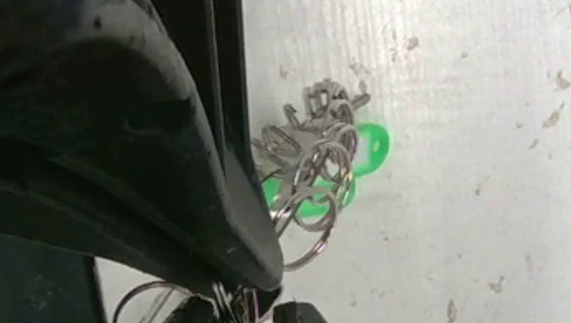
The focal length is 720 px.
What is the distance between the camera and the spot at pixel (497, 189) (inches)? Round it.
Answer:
13 inches
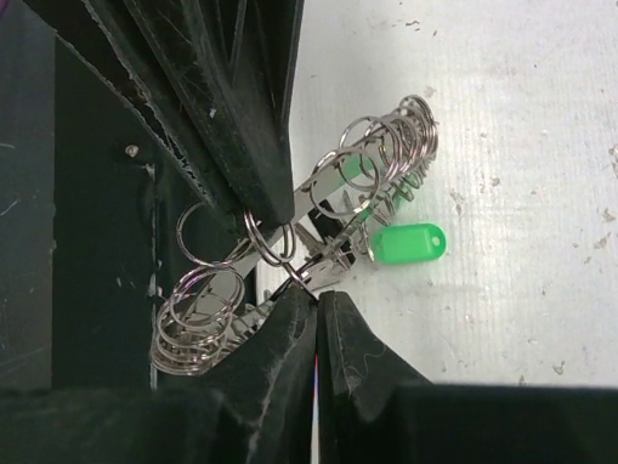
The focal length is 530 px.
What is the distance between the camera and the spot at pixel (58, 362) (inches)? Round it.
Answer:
14 inches
